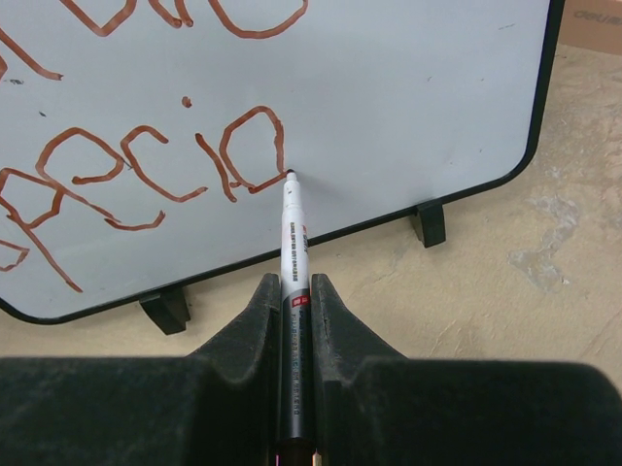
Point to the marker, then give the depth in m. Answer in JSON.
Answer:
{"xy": [293, 244], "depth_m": 0.149}

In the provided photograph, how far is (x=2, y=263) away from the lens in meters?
0.207

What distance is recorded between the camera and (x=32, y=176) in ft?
0.577

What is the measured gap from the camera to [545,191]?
25.9cm

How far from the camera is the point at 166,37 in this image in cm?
14.7

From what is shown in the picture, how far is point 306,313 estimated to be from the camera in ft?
0.351

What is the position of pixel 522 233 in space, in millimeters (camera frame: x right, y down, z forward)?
(127, 0, 256)

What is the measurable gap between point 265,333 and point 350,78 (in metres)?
0.116

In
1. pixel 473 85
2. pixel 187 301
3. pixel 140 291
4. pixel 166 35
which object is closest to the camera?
pixel 166 35

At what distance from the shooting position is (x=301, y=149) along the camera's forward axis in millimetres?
188

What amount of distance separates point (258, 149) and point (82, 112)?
0.070 metres

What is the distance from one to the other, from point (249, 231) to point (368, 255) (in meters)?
0.080

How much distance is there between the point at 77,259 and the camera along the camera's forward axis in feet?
0.698

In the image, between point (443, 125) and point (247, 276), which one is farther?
point (247, 276)

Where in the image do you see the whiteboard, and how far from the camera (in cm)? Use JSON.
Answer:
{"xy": [418, 97], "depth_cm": 17.9}

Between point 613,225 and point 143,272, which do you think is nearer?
point 143,272

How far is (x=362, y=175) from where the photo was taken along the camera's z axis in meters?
0.203

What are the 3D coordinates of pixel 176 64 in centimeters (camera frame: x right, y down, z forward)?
(-4.9, -6.2, 15.4)

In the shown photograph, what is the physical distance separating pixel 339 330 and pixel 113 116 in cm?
12.9
